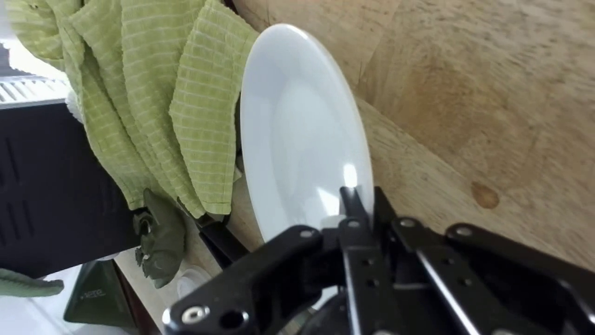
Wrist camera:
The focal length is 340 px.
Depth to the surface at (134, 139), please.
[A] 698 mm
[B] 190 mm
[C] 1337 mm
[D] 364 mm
D
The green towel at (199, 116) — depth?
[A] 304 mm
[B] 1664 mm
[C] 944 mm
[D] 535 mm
A
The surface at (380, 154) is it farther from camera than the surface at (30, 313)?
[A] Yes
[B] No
B
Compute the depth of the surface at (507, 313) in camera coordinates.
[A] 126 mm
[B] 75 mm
B
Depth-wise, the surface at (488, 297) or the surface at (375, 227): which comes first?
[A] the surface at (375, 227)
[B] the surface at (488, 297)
B
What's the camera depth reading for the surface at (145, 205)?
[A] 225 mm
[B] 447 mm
B
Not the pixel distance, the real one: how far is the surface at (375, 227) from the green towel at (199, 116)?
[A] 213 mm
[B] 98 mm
A
